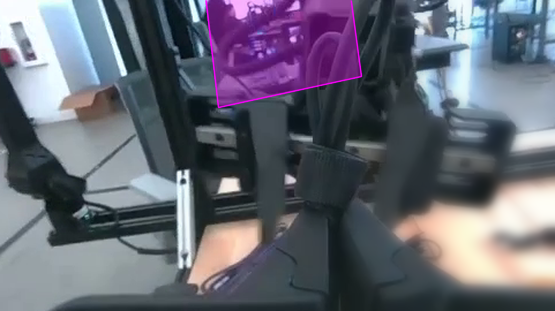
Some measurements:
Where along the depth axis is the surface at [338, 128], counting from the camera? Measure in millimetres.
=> 104 mm
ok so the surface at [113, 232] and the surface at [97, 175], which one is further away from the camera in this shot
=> the surface at [97, 175]
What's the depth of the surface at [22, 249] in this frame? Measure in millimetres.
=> 2323 mm
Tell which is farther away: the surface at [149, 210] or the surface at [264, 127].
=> the surface at [149, 210]
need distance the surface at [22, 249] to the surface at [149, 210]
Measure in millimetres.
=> 2155 mm
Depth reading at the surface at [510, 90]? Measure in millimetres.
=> 3504 mm
